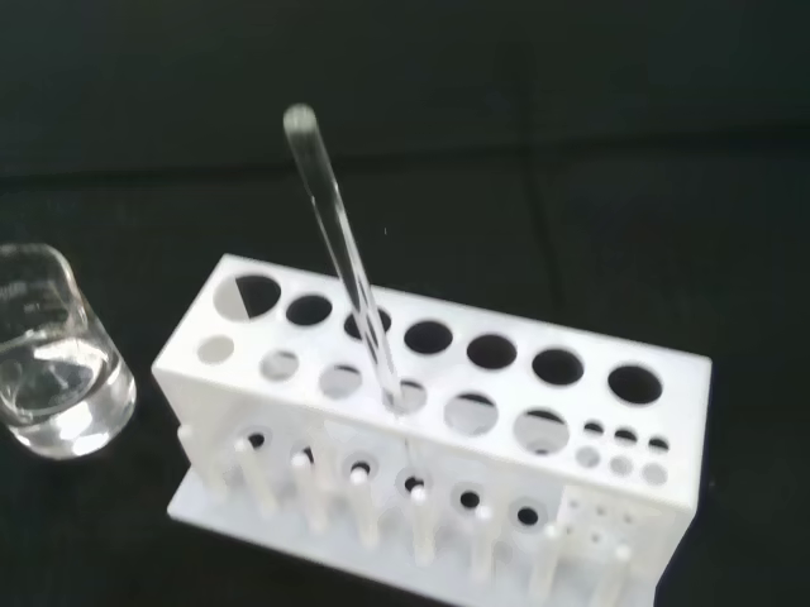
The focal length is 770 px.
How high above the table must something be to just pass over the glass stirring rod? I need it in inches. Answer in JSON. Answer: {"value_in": 9.8}
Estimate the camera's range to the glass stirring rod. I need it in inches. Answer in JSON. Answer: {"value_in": 7.1}
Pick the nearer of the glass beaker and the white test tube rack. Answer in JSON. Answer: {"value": "white test tube rack"}
